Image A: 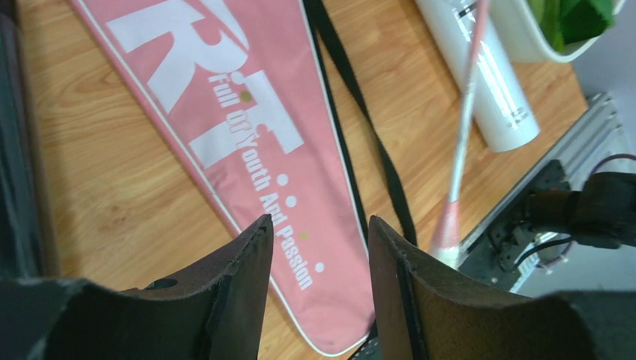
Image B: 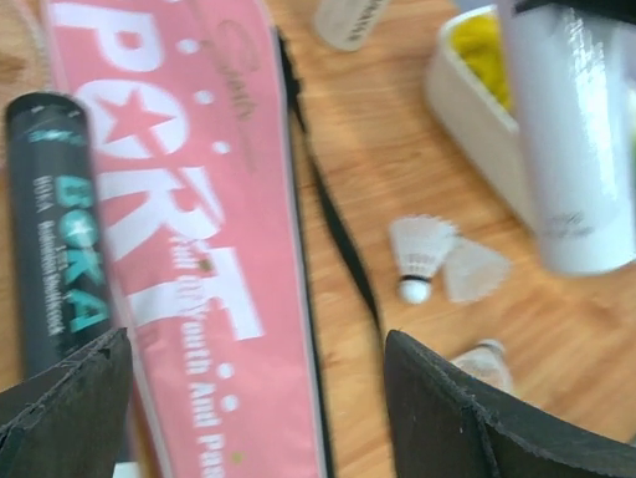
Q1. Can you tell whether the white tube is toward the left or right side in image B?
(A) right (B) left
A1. A

